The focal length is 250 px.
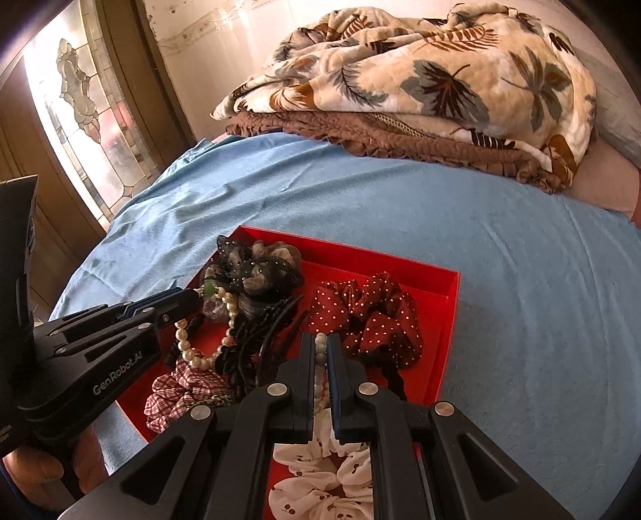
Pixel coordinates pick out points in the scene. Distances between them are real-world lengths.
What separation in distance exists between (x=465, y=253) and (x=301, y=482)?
25.9cm

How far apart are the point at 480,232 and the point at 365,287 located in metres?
0.182

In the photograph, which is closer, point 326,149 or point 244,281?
point 244,281

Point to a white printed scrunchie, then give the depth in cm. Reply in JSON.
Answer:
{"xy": [321, 476], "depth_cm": 11.2}

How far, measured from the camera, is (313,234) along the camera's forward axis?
0.294m

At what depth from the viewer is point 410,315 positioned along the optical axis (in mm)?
171

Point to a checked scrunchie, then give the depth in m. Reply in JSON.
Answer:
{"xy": [176, 388], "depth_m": 0.156}

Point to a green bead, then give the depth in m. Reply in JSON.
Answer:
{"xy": [208, 289], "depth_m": 0.208}

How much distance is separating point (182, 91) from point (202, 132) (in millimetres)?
249

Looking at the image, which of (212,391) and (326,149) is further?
(326,149)

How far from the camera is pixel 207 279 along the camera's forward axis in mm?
212

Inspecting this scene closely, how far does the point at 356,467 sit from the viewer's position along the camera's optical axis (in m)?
0.110

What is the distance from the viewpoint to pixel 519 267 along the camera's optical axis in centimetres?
20.5

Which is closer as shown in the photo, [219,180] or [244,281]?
[244,281]

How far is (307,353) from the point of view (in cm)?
10.4

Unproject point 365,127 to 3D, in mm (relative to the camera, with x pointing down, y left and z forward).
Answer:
(-280, -91, 393)

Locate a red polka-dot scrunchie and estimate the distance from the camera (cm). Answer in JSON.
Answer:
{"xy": [369, 316], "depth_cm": 17.5}

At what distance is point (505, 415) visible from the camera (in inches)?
5.00

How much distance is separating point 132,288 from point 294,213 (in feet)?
0.875

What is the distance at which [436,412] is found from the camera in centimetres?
6.3

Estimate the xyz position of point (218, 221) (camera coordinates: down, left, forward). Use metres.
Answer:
(-0.084, 0.147, 0.344)
